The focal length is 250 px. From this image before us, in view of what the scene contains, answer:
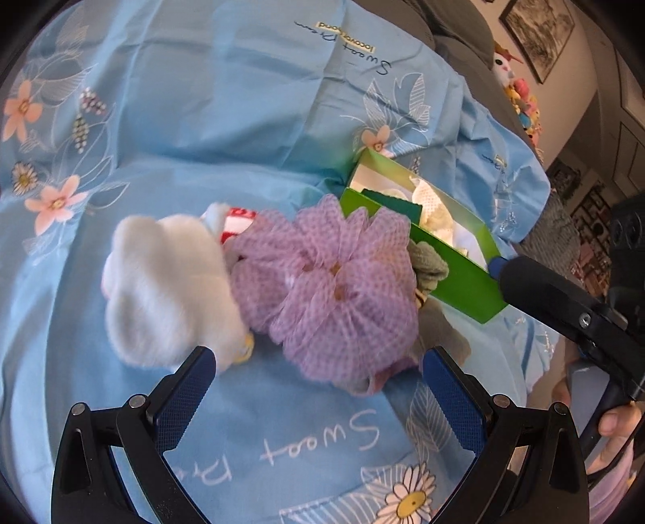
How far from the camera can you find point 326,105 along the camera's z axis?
0.29 m

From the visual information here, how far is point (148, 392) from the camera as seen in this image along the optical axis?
0.12m

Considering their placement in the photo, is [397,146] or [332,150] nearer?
[332,150]

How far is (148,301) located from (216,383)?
8.3 centimetres

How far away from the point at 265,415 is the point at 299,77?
0.38 meters

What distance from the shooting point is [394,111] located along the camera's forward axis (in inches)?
13.24

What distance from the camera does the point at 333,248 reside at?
14.7cm

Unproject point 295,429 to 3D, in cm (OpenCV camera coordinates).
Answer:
(-1.7, 10.6, 14.6)

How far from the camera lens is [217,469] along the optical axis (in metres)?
0.11

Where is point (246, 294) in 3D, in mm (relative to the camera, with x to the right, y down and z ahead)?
(-42, 11, 136)

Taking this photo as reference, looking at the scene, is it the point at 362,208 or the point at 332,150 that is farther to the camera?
the point at 332,150

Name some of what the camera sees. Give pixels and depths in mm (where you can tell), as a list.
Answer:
- purple mesh pouf [330,290]
- white plush toy [169,290]: 101 mm
- blue floral sheet [226,121]: 268 mm
- box wall [463,278]: 268 mm

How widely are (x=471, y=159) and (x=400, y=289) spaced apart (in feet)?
1.91

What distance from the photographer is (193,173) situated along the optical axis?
28.6cm

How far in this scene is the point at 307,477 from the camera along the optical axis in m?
0.12

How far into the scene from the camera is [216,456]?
115 mm

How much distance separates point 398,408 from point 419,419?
0.087 feet

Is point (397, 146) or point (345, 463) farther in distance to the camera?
point (397, 146)
